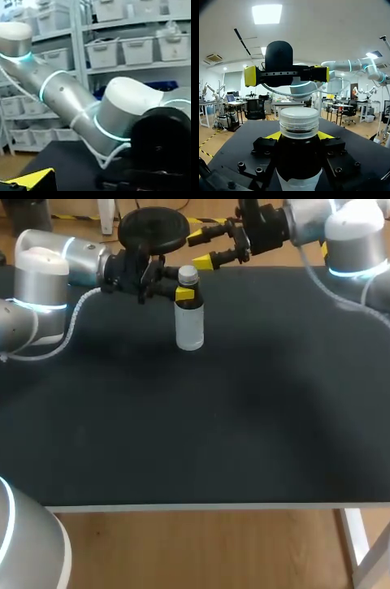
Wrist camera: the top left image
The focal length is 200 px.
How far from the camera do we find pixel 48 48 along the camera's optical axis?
2.24 m

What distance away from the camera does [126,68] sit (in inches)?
68.14

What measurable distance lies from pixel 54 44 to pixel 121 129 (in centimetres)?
201.9

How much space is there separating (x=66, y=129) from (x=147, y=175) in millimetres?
1783

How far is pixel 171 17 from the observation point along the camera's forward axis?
1581 millimetres

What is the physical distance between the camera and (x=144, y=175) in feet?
0.68

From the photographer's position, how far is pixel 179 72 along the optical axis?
1.99 meters

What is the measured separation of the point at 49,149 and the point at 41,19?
1520mm

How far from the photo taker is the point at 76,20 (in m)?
1.75

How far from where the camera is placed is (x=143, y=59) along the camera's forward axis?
1.67 meters

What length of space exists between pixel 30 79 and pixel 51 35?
1484 millimetres

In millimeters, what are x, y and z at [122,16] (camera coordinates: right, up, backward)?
(222, 718, -1678)

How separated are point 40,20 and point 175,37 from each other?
1.30 m

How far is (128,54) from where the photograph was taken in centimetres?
168.5

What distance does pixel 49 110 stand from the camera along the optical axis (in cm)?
198.5

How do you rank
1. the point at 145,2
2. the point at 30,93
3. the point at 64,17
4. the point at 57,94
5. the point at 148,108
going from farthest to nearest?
1. the point at 64,17
2. the point at 145,2
3. the point at 30,93
4. the point at 57,94
5. the point at 148,108

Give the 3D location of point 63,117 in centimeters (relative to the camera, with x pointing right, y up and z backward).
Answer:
(-7.6, -5.0, -45.7)

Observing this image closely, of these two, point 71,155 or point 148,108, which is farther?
point 71,155

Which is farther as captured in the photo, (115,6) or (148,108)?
(115,6)

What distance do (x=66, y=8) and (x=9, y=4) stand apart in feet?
4.13

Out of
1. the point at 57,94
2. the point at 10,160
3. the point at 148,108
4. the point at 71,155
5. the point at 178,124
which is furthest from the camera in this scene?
the point at 10,160

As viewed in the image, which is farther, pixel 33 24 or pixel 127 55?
pixel 33 24

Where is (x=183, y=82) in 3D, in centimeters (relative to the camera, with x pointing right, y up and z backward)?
(94.7, 14.6, -200.2)
